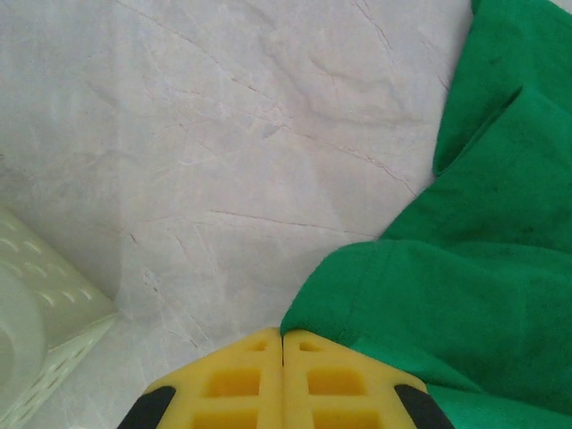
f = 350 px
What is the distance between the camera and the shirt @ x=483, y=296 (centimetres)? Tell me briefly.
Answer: The shirt @ x=483, y=296 sits about 16.8 centimetres away.
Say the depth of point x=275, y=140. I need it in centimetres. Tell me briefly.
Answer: I'd say 18.5 centimetres.
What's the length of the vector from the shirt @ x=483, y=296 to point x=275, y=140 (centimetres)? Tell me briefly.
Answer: Somewhere around 12.9 centimetres.
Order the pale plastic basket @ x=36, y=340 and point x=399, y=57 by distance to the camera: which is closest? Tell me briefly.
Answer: The pale plastic basket @ x=36, y=340 is closest.
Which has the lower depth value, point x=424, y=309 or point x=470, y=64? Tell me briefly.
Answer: Point x=424, y=309 is nearer.
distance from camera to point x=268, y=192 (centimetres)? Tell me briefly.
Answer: About 18.2 centimetres from the camera.
